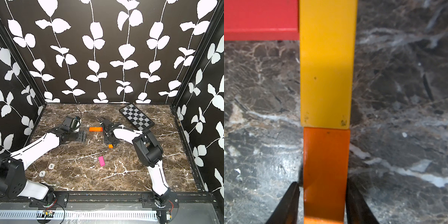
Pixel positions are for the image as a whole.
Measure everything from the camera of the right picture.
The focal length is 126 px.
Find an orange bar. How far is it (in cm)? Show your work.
Position in the image: (326, 165)
Edge pixels: (303, 175), (346, 176)
Apparent size = sqrt((346 - 303)**2 + (176 - 175)**2) = 43 px
Physical size ~ 2.8 cm
Distance = focal length * physical size / apparent size = 126 * 2.8 / 43 = 8.2 cm
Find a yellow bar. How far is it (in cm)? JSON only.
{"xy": [327, 67], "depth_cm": 6.8}
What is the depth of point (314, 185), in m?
0.083
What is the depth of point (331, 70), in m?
0.068
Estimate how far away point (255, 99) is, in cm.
9.2
